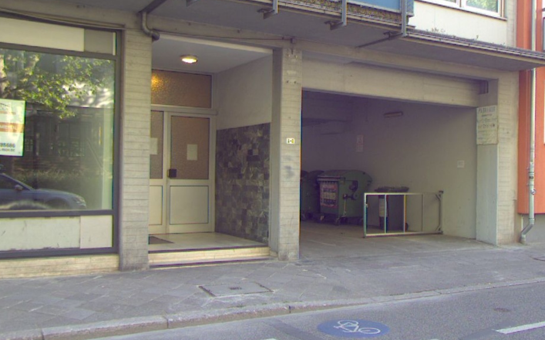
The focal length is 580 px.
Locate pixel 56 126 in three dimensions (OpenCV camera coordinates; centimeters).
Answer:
(-455, -89, 1225)

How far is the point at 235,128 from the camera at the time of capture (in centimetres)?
1062

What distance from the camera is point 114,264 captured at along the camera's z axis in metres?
8.18

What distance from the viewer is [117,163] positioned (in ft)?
26.8

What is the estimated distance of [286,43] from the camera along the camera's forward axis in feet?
31.1

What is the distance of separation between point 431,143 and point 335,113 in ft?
11.1

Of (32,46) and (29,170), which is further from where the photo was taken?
(29,170)

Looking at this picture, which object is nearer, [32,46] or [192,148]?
[32,46]

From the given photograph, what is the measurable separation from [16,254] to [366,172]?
388 inches

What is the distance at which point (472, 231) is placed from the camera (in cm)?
1257

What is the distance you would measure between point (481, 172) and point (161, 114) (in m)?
6.79

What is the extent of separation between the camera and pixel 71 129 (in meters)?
10.9

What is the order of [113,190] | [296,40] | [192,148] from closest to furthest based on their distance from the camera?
[113,190] → [296,40] → [192,148]

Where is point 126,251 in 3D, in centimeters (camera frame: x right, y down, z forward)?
(-207, 111, 823)

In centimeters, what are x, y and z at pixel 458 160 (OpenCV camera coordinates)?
(422, -19, 1310)

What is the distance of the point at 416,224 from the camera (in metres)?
14.1

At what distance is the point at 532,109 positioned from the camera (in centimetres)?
1239

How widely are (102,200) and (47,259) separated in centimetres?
128

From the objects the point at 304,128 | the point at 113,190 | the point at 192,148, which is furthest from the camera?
the point at 304,128

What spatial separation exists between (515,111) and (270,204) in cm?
621

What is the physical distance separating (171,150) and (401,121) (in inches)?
252

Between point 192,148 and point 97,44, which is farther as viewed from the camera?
point 192,148

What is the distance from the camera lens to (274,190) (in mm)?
9429
